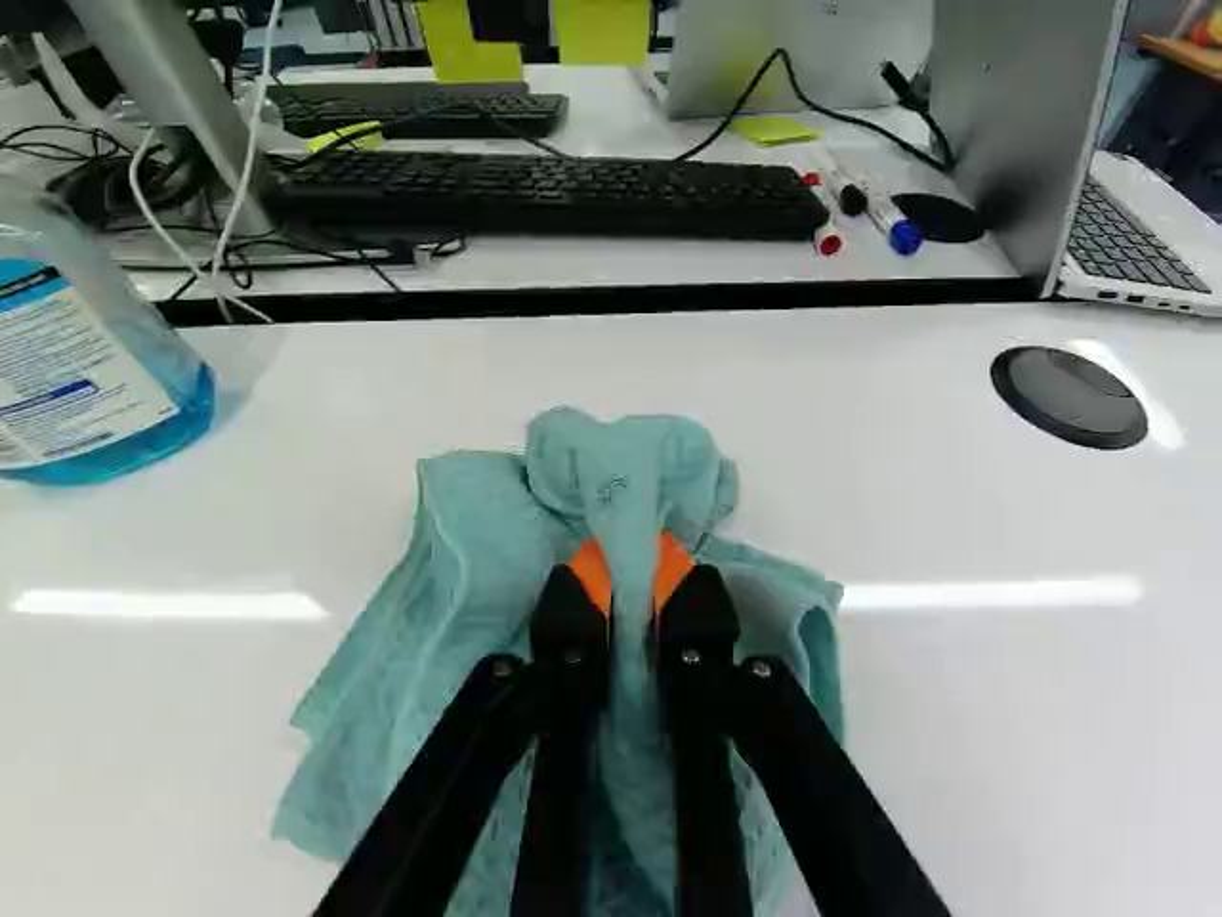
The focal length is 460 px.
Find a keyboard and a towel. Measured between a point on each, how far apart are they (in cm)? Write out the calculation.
Keyboard: pixel (455, 191), depth ≈ 35.2 cm
Towel: pixel (503, 516), depth ≈ 17.2 cm
Offset in the image plane ≈ 25.1 cm
Depth offset = 35.2 − 17.2 = 18.0 cm
Total distance = √(offset in the image plane² + depth offset²) = √(25.1² + 18.0²) = 30.9 cm
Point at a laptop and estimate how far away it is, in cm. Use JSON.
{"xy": [1142, 249], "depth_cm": 34.9}
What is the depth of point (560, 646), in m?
0.123
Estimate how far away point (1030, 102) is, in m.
0.296
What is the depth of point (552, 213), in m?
0.356
